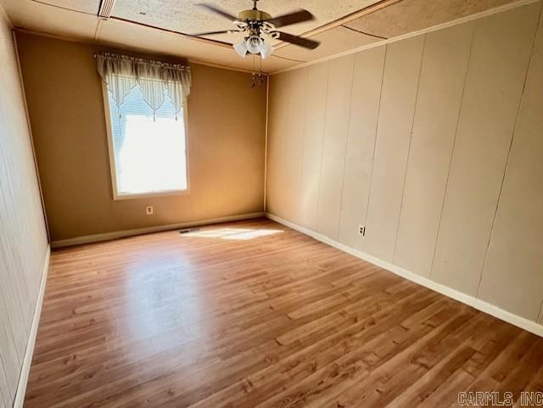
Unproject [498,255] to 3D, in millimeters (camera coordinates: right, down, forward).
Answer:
(1849, 422, 2273)

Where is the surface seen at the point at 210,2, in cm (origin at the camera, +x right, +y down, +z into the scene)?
(-47, -155, 215)

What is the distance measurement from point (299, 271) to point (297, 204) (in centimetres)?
150

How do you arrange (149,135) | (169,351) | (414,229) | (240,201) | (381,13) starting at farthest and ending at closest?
(240,201) → (149,135) → (414,229) → (381,13) → (169,351)

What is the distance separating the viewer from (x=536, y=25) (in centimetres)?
194

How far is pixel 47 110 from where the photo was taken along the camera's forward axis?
316 cm

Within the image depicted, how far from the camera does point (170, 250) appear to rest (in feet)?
11.4

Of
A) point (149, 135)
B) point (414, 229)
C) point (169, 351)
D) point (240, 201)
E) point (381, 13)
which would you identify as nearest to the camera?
point (169, 351)

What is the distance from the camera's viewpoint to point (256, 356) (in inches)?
71.6

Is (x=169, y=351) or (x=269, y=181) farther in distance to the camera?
(x=269, y=181)

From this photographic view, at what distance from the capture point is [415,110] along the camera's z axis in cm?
270

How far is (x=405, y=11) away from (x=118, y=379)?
10.6ft

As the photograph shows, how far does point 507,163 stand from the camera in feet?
7.09

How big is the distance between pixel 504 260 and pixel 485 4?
1948 millimetres

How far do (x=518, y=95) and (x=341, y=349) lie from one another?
226 centimetres

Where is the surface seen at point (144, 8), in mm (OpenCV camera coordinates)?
(-1033, -1590, 2273)

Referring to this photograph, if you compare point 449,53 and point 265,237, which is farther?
point 265,237

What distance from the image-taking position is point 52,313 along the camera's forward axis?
2199 millimetres

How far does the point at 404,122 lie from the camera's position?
281cm

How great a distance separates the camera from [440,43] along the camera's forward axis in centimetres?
245

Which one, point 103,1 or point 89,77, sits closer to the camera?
point 103,1

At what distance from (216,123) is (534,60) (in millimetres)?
3577

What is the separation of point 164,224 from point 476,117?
393 cm
